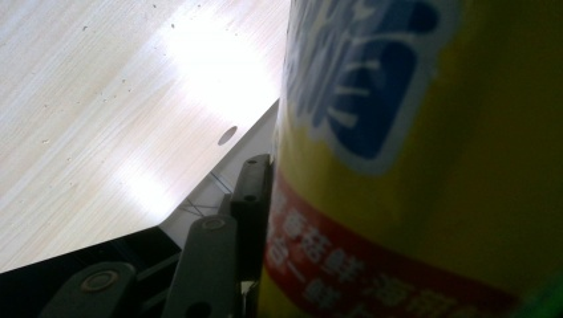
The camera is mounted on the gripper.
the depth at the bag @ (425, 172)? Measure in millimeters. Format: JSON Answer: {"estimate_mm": 48}
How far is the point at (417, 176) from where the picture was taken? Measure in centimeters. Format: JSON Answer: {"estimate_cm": 4.9}
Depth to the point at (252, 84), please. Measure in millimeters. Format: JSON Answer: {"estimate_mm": 464}
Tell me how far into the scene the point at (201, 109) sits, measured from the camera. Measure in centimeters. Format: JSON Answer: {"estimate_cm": 39.7}
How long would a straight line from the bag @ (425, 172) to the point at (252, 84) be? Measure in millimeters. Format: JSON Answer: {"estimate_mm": 439}
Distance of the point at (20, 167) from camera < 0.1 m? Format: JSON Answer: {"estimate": false}
